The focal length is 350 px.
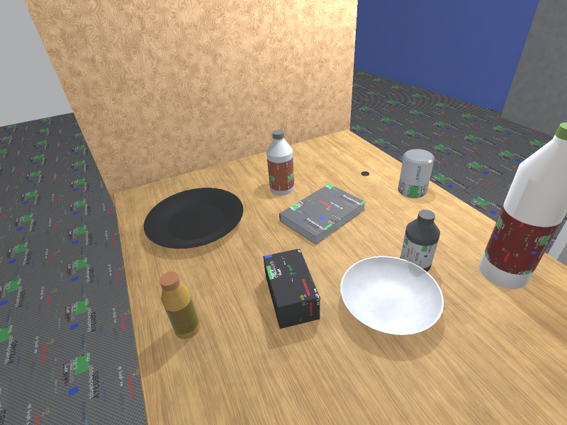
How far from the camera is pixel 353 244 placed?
2.597 feet

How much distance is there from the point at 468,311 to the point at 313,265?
302 mm

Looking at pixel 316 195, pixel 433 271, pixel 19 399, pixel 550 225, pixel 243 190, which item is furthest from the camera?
pixel 19 399

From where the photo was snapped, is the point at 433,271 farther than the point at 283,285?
Yes

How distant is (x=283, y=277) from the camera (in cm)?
64.1

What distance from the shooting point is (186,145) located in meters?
1.046

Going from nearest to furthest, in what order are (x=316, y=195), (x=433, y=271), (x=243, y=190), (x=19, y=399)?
(x=433, y=271) → (x=316, y=195) → (x=243, y=190) → (x=19, y=399)

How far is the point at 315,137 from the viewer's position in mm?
1235

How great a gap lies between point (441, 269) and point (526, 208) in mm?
205

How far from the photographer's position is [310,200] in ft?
2.925

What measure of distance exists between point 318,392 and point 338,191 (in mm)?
514

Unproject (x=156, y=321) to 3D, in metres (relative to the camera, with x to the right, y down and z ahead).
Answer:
(-0.240, 0.205, 0.656)

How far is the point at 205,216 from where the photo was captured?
900mm

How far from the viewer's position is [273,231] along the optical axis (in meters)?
0.843

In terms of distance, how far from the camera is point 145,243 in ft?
2.743

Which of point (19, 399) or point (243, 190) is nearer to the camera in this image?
point (243, 190)

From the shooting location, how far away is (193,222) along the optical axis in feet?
2.902

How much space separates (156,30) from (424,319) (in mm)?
882

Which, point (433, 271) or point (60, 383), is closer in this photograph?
point (433, 271)

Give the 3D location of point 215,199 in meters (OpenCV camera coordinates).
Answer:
(-0.184, -0.036, 0.947)

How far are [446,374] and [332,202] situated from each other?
1.497 ft

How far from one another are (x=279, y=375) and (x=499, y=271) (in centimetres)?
45.2

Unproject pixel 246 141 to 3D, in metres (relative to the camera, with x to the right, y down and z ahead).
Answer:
(-0.118, -0.231, 1.126)
